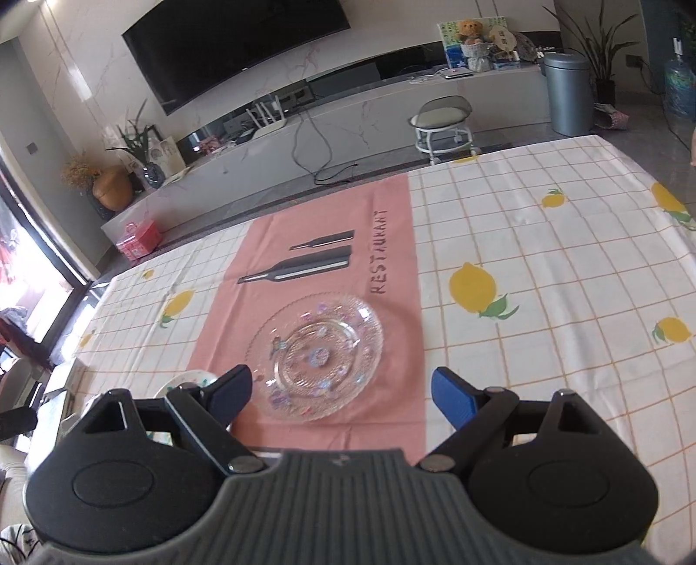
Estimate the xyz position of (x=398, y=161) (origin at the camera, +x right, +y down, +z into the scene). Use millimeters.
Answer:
(262, -625, 1451)

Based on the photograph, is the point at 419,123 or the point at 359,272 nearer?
the point at 359,272

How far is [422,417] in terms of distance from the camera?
0.241m

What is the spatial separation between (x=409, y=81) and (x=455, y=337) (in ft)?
5.305

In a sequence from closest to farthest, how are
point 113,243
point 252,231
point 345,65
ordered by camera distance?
point 252,231
point 345,65
point 113,243

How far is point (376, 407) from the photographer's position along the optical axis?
0.263m

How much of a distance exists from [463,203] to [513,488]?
1.358 ft

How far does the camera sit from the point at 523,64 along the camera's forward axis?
1.160 metres

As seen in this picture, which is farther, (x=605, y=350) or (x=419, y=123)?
(x=419, y=123)

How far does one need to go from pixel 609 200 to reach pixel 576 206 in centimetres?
5.7

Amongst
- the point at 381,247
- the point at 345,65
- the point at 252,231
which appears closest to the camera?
the point at 381,247

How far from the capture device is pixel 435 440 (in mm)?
224

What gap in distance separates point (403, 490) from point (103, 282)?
2734 mm

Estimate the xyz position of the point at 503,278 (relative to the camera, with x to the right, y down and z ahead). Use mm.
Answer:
(162, -14, 302)

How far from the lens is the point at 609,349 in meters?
0.206

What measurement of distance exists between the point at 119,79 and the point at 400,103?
185.7 cm

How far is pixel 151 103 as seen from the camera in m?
1.590

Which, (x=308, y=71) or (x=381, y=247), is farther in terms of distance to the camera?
(x=308, y=71)

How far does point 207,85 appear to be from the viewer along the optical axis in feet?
4.825

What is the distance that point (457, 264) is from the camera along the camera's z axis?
33.7cm

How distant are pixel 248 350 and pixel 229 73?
1.744 meters

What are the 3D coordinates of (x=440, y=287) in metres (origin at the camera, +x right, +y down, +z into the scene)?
(0.100, -0.006, 0.326)

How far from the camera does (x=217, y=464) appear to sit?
0.183 feet
